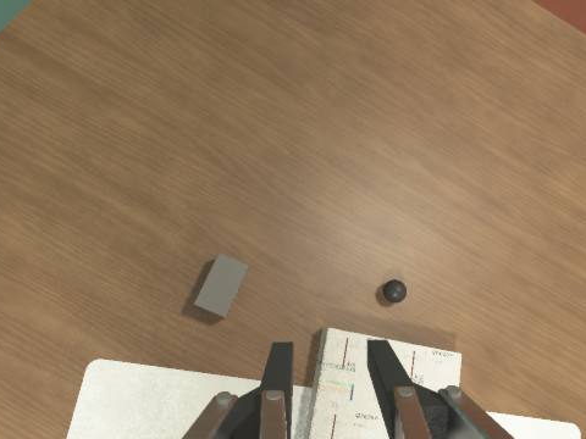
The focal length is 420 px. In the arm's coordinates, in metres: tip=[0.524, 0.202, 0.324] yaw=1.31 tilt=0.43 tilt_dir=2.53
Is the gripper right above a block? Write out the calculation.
Block: pixel (221, 284)
Spot straight below the gripper: (273, 335)
Error right in the image ≈ -0.054 m
Error up in the image ≈ 0.051 m
Image right, in the arm's axes = (cos(yaw), sin(yaw)) = (cos(1.31), sin(1.31)) = (0.258, 0.966)
Image up, in the arm's axes = (-sin(yaw), cos(yaw)) = (-0.966, 0.258)
Move = error right * image right + error up * image up = -0.054 * (0.258, 0.966) + 0.051 * (-0.966, 0.258) = (-0.063, -0.039) m
Target = tip + move = (0.524, 0.202) + (-0.063, -0.039) = (0.461, 0.163) m
Distance to move = sqrt((-0.063)^2 + (-0.039)^2) = 0.074 m
Lined up (within 0.02 m)? 0.074 >= 0.02, so no
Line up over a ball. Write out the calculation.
Ball: pixel (394, 290)
Spot straight below the gripper: (273, 335)
Error right in the image ≈ 0.129 m
Error up in the image ≈ 0.044 m
Image right, in the arm's axes = (cos(yaw), sin(yaw)) = (cos(1.31), sin(1.31)) = (0.258, 0.966)
Image up, in the arm's axes = (-sin(yaw), cos(yaw)) = (-0.966, 0.258)
Move = error right * image right + error up * image up = 0.129 * (0.258, 0.966) + 0.044 * (-0.966, 0.258) = (-0.009, 0.136) m
Target = tip + move = (0.524, 0.202) + (-0.009, 0.136) = (0.515, 0.338) m
Distance to move = sqrt((-0.009)^2 + 0.136^2) = 0.136 m
Lined up to begin with (within 0.02 m)? 0.136 >= 0.02, so no
